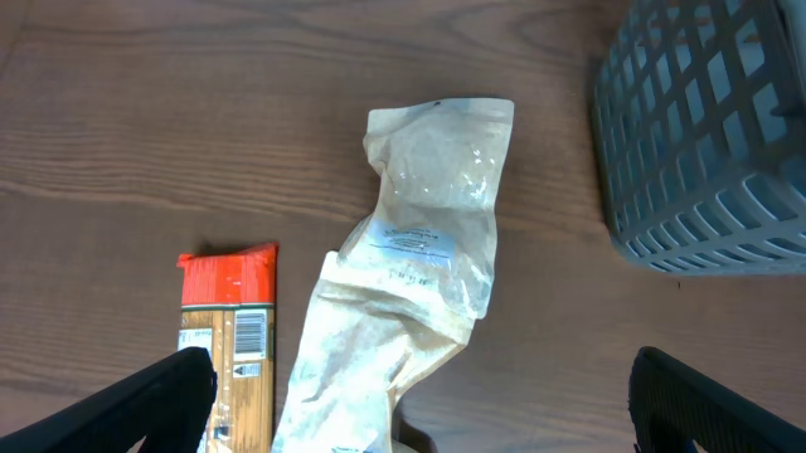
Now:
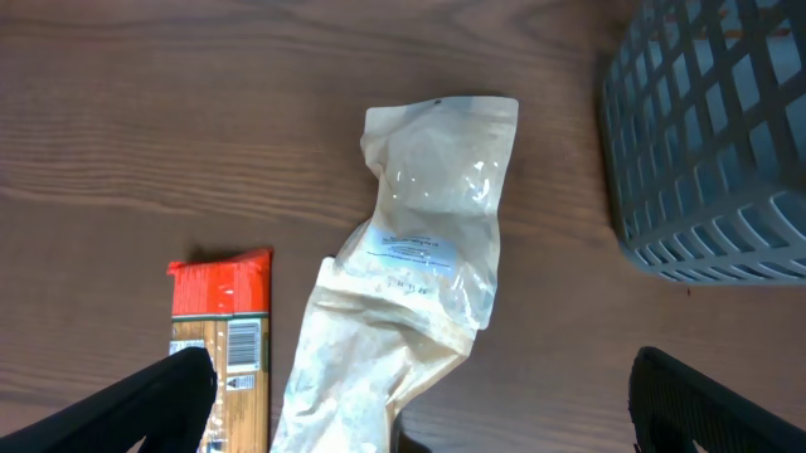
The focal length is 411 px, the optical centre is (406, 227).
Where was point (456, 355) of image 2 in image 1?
[455, 344]
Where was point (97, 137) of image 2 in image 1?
[110, 137]
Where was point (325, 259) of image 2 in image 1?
[329, 253]
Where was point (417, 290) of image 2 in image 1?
[417, 281]
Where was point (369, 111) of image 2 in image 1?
[371, 112]
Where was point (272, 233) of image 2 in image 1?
[278, 228]
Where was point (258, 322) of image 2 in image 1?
[264, 313]
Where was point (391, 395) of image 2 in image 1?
[391, 382]
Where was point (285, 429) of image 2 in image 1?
[289, 416]
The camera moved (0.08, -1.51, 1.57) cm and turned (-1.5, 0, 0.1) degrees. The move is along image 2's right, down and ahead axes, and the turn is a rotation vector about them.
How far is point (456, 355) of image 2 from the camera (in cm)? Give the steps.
Match in image 1: (455, 344)
Lens distortion: small
With the camera's turn undone = (455, 344) rotated by (1.5, 0, -0.1) degrees = (455, 332)
Shift in y = 332 - 355 = -23 px
Pixels from centre = 332 - 227 = 105 px
Depth = (focal length * move down - pixels from centre * move ahead) / shift = (411 * (-1.51) - 105 * 1.57) / (-23) = (-620.61 - 164.85) / (-23) = -785.46 / (-23) = 34.2 cm
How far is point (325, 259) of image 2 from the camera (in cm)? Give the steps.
Match in image 1: (329, 253)
Lens distortion: small
With the camera's turn undone = (329, 253) rotated by (1.5, 0, -0.1) degrees = (329, 242)
Shift in y = 242 - 259 = -17 px
Pixels from centre = 242 - 227 = 15 px
Depth = (focal length * move down - pixels from centre * move ahead) / shift = (411 * (-1.51) - 15 * 1.57) / (-17) = (-620.61 - 23.55) / (-17) = -644.16 / (-17) = 37.9 cm
